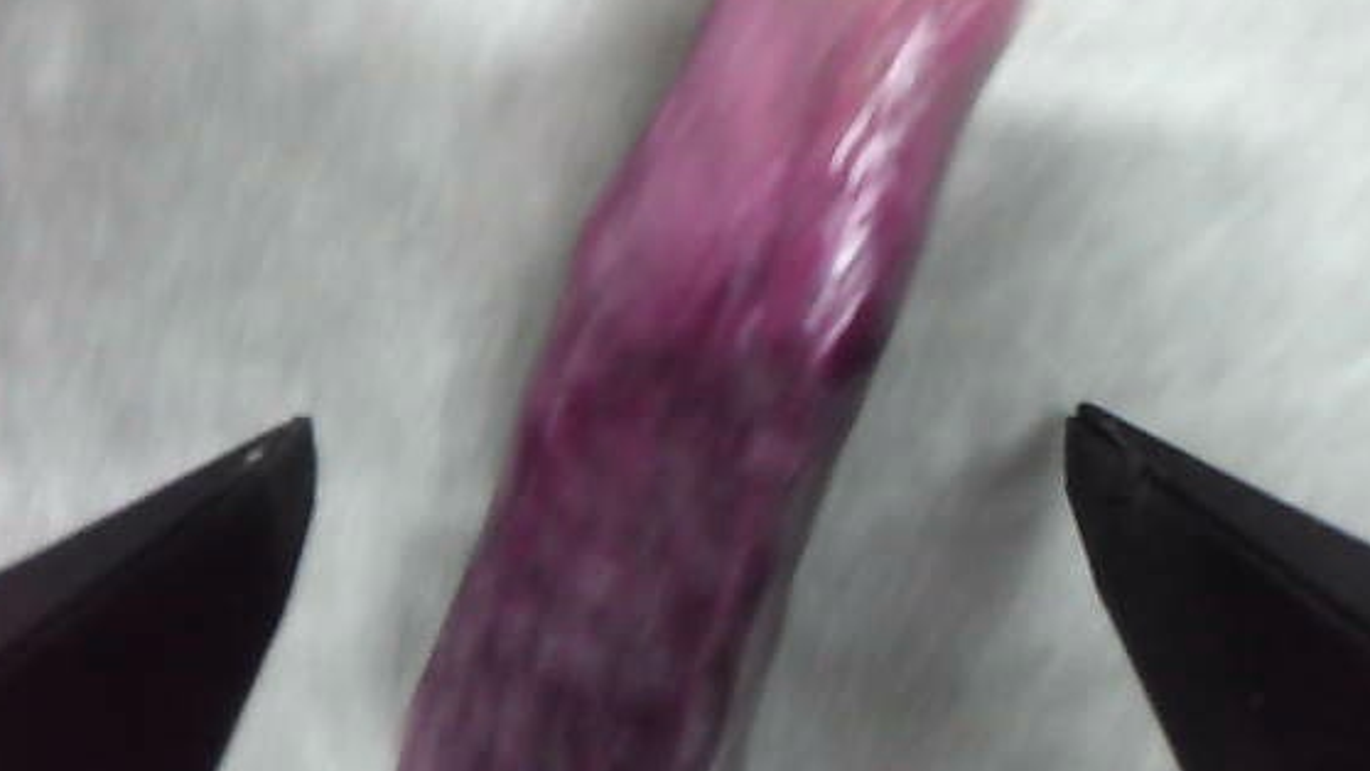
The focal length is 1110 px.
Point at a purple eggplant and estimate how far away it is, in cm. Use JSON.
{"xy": [750, 246], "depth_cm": 11.6}
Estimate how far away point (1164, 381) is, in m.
0.143
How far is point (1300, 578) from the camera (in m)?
0.091
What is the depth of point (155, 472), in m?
0.180
